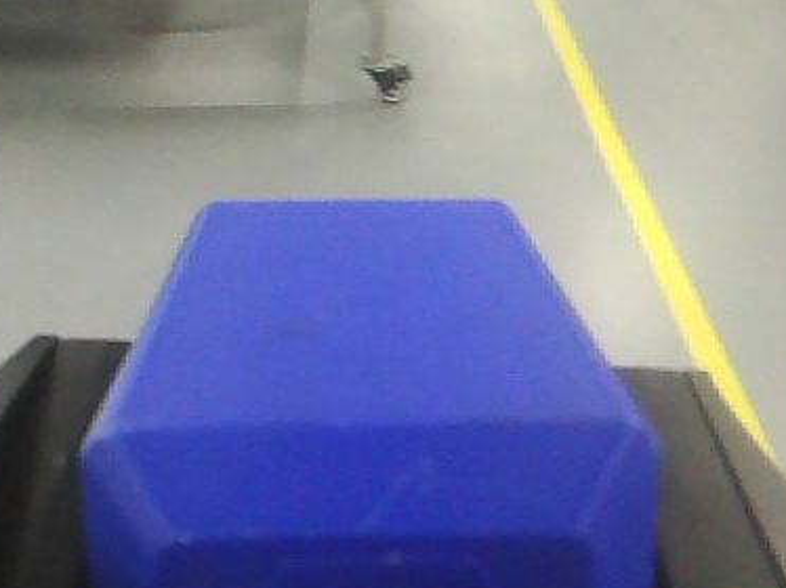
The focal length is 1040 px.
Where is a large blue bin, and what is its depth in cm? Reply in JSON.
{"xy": [368, 458], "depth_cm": 7.7}
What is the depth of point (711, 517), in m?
0.088
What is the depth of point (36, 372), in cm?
10.5
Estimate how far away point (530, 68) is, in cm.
249.8
